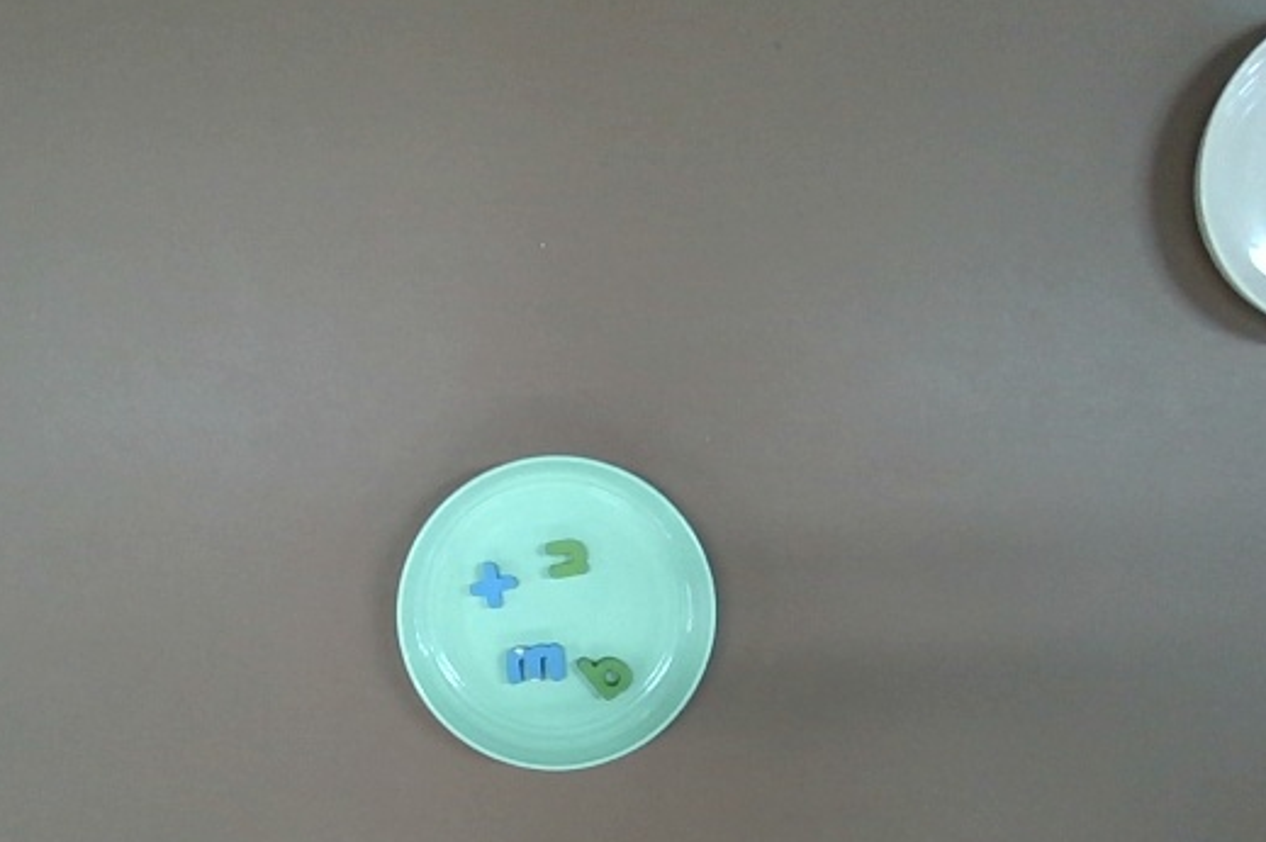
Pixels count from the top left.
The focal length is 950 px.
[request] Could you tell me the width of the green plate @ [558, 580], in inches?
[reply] The green plate @ [558, 580] is roughly 7.8 inches across.
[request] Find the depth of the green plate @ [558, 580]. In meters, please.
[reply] Measured from the camera, the green plate @ [558, 580] is 0.612 meters away.
